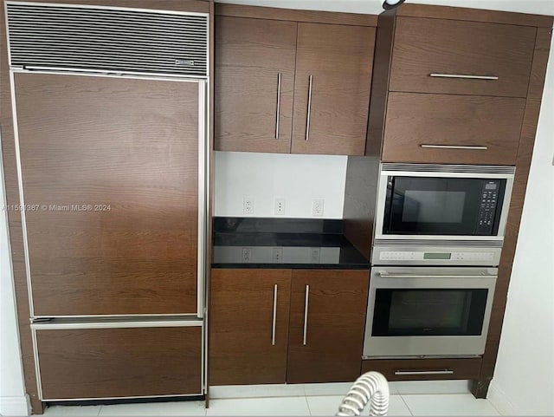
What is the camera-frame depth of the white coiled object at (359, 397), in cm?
70.6
